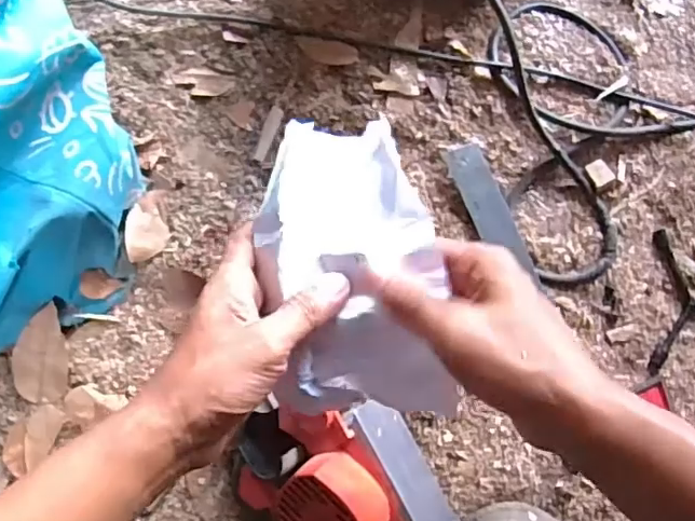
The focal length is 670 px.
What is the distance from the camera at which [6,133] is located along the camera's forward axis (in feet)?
1.610

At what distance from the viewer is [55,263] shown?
542 millimetres

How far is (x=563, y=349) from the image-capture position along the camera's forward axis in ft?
0.986

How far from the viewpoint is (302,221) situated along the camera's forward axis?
1.234 feet

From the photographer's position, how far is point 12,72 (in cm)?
45.1

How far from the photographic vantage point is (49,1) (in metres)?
0.502

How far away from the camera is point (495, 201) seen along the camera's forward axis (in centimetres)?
60.7

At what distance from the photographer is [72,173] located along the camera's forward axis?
1.696 ft
